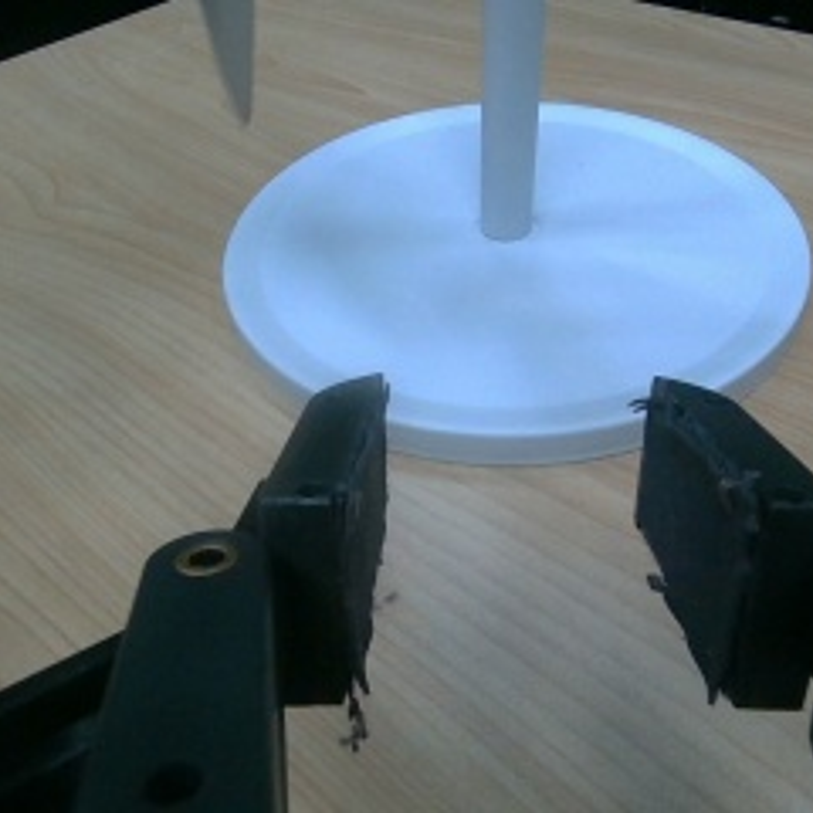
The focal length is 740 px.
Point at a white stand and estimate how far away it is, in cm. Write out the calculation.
Position in the image: (523, 276)
Edges: (225, 282), (811, 282)
Apparent size = 811 - 225 = 586 px
Real size ≈ 19.8 cm
Depth = focal length × real size / apparent size = 740 × 19.8 / 586 = 25.0 cm
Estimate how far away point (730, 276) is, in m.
0.246
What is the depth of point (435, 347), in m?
0.232
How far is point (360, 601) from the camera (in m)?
0.082
